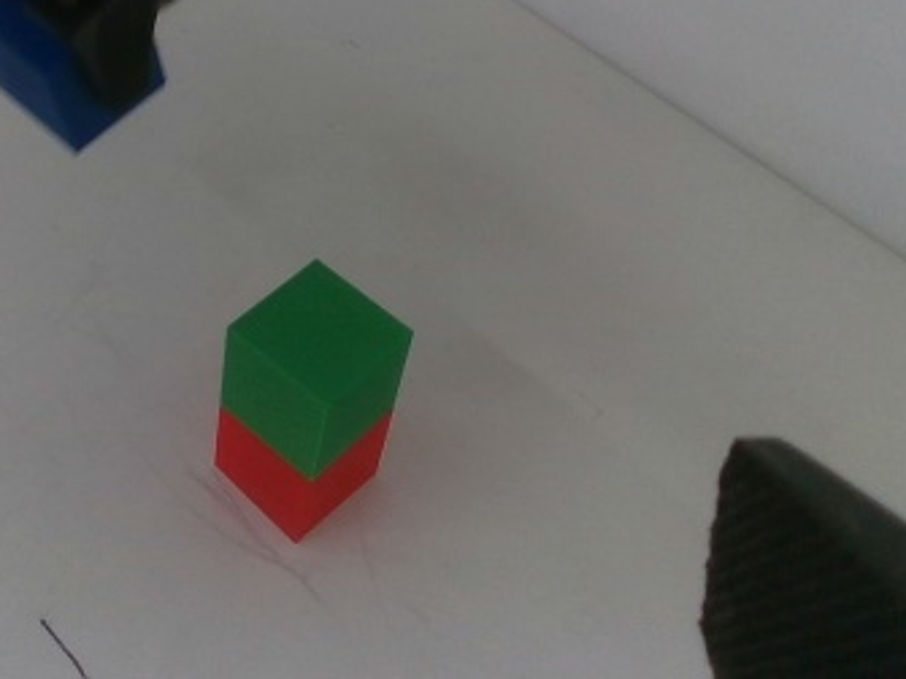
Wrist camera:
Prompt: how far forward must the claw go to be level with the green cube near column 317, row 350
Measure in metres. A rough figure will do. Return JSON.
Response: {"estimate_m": 0.29}

